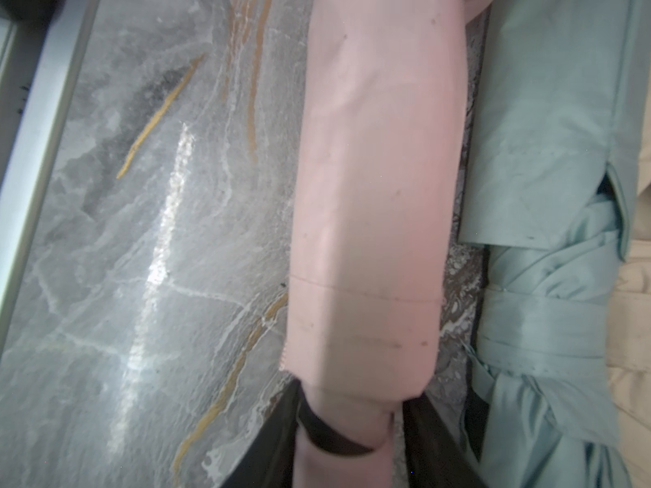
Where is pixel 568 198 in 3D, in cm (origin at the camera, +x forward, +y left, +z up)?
(9.2, -8.9, 1.6)

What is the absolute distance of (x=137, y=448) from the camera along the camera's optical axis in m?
0.10

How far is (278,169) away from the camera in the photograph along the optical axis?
11.5cm

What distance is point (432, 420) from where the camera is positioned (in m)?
0.07

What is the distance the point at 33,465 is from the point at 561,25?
9.19 inches

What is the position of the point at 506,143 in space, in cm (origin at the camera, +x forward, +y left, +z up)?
(10.2, -7.2, 3.7)

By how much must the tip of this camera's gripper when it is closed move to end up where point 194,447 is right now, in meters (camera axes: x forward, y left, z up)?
(0.011, 0.057, -0.021)

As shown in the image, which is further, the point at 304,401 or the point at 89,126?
the point at 89,126

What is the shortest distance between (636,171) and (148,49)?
0.619 ft

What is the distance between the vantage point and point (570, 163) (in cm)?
9.1

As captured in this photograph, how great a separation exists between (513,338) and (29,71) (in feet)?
0.64

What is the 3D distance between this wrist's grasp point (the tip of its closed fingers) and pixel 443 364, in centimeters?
5.5

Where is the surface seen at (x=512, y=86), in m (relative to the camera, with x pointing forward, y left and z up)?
(0.102, -0.075, 0.059)

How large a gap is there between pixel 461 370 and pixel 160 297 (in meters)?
0.13

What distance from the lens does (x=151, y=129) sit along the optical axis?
4.24 inches

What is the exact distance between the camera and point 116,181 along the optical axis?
0.10 meters

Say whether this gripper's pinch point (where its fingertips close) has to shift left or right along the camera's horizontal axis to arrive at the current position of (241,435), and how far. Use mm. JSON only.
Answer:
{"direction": "left", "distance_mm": 41}

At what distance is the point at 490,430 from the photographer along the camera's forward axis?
0.312 ft

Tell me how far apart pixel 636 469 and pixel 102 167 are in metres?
0.23

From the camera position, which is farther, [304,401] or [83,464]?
[83,464]

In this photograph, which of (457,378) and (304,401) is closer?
(304,401)

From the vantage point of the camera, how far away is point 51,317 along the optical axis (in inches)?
3.98

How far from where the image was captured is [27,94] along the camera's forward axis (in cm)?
10.2

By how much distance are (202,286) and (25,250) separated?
55 millimetres

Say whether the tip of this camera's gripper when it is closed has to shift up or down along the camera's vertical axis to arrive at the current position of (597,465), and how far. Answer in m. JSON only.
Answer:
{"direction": "down", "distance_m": 0.017}
